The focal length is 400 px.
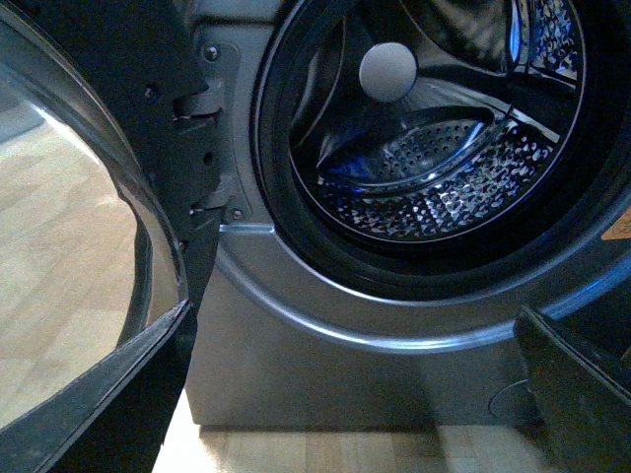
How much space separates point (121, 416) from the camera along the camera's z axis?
0.069 m

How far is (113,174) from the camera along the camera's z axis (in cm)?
18.2

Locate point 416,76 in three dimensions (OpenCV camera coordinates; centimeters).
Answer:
(19.1, -31.2, 73.6)

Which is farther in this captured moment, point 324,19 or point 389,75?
point 389,75

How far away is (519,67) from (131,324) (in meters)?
0.765

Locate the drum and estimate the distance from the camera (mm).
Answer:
[444,188], 772 mm

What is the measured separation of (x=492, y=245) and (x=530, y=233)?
0.146 ft

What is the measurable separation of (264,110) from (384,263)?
0.230 m

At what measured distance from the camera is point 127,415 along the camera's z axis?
0.232 ft

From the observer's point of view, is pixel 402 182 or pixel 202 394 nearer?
pixel 202 394

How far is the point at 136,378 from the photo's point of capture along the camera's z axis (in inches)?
2.86

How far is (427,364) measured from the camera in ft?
1.711

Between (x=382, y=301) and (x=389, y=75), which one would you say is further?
(x=389, y=75)

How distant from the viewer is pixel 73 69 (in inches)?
7.52

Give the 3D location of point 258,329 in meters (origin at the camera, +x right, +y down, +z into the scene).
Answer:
(-0.067, 0.105, 0.473)

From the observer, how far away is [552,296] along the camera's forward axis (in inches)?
18.36

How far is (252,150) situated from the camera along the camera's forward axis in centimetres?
35.6

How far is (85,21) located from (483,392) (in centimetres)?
60.9
